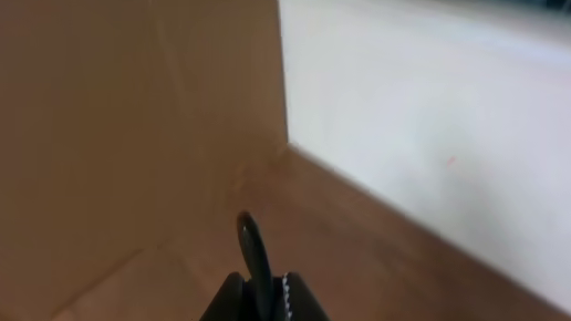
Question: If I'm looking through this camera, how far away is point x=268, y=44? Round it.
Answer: about 65 cm

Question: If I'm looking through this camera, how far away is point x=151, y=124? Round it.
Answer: about 56 cm

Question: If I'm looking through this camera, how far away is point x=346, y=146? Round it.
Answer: about 71 cm

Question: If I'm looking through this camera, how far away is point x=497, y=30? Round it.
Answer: about 42 cm

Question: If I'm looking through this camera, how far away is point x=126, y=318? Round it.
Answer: about 58 cm

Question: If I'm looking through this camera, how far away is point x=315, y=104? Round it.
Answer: about 70 cm

